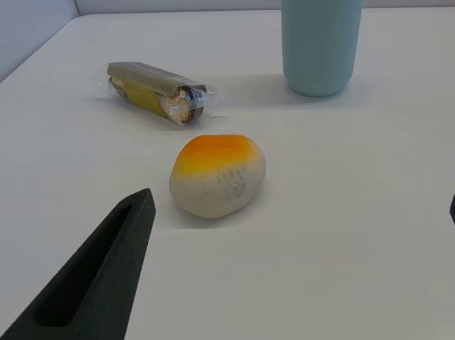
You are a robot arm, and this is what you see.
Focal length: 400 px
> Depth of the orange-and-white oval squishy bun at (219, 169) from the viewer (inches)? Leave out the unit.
9.5
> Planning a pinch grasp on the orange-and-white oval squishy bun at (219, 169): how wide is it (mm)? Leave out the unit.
60
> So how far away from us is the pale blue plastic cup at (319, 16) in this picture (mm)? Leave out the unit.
321
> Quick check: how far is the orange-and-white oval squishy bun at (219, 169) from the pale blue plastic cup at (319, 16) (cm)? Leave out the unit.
17.2
